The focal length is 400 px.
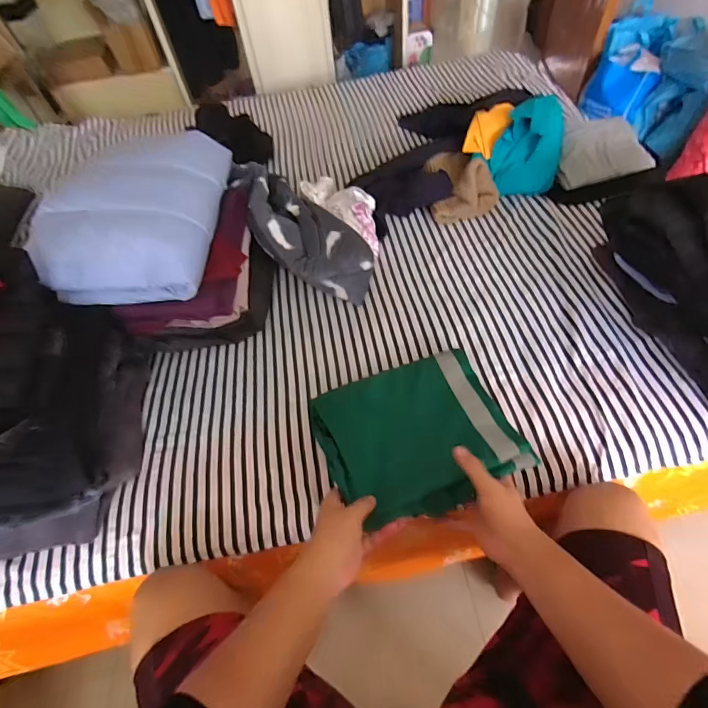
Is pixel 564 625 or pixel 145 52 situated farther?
pixel 145 52

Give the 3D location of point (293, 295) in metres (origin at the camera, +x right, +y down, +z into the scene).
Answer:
(-0.131, -0.128, 0.877)

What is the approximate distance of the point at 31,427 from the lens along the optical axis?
0.529 m

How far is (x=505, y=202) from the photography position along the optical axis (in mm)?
965

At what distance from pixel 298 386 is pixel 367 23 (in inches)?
80.24

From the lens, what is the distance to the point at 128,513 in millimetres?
621

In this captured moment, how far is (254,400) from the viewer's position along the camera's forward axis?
28.79 inches

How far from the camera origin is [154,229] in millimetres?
637

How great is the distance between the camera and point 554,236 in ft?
2.897

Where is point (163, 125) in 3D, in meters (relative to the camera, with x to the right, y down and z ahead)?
(-0.669, -0.805, 1.408)

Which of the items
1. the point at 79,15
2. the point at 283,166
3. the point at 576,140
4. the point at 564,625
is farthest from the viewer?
the point at 79,15

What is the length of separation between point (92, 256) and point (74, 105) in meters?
1.761

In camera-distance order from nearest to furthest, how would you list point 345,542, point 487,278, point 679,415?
point 345,542 < point 679,415 < point 487,278

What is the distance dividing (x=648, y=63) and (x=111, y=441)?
2.291 meters

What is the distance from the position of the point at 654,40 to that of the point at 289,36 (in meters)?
1.551

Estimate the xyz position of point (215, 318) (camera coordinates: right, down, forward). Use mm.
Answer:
(-257, -66, 750)

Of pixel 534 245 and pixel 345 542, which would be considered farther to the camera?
pixel 534 245

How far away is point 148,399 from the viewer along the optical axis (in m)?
0.760

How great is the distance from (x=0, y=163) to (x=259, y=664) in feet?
5.479

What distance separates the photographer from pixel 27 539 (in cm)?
59.1

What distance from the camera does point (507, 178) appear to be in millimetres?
954

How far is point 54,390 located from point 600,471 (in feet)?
2.618

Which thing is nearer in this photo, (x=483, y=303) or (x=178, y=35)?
(x=483, y=303)
